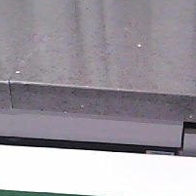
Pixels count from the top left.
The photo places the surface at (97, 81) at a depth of 24.7 inches.
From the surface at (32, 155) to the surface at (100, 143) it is 3.6 inches.
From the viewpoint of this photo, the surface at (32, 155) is 25.4 inches away.
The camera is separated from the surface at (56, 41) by 29.9 inches.
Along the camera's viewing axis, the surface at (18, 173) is 24.0 inches out.
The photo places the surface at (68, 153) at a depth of 25.5 inches.
